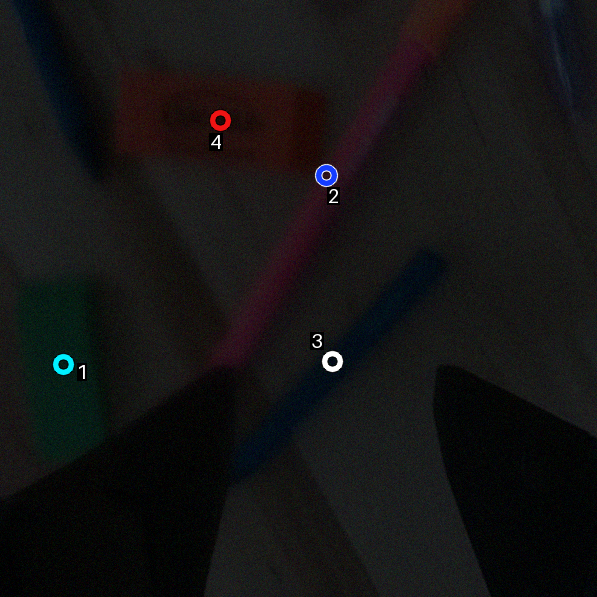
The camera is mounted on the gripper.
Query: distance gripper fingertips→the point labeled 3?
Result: 2.9 cm
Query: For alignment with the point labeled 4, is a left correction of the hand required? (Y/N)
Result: Y
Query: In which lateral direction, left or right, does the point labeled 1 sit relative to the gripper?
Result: Left
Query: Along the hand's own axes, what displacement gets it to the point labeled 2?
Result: Left: 0.3 cm, up: 3.8 cm, forward: 3.8 cm
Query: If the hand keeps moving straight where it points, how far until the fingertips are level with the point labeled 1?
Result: 3.3 cm
